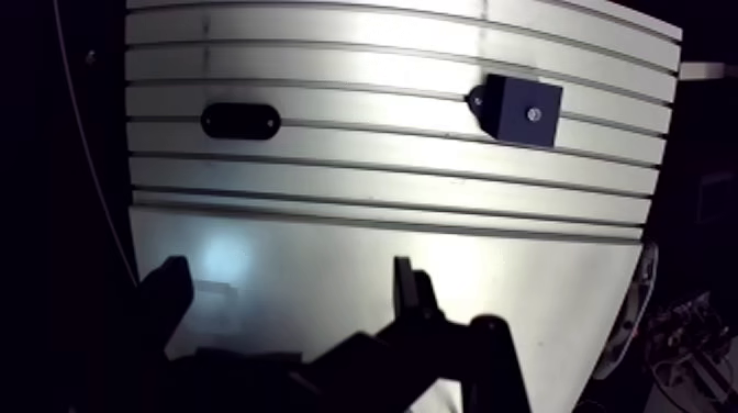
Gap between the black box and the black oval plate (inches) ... 9.5
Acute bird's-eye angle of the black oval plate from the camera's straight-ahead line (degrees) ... 82
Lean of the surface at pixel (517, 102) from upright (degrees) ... 89
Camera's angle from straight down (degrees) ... 19
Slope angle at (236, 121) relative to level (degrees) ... 24
